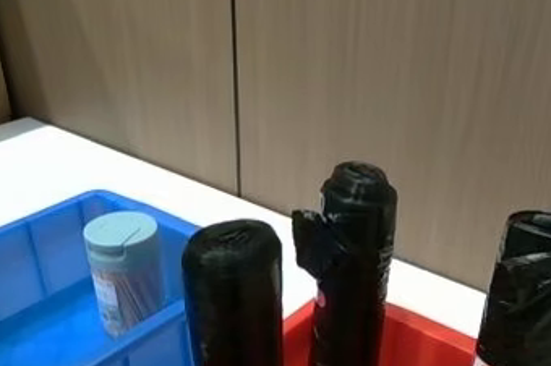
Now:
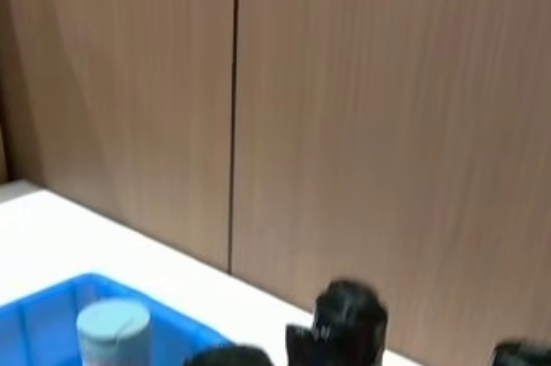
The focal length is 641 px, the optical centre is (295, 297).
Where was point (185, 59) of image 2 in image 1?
out of view
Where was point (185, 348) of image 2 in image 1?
hidden
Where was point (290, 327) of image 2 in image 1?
[297, 212]
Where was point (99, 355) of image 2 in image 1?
[107, 265]
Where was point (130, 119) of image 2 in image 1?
[129, 41]
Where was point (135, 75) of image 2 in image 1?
out of view
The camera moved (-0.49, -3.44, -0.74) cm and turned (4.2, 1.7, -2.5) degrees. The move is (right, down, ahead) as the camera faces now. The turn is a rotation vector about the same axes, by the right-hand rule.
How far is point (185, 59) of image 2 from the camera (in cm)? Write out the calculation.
Match in image 1: out of view, so can't triangulate
Depth ≈ 59.8 cm
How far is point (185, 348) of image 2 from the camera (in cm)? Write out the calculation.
Match in image 1: hidden, so can't triangulate
Depth ≈ 46.4 cm
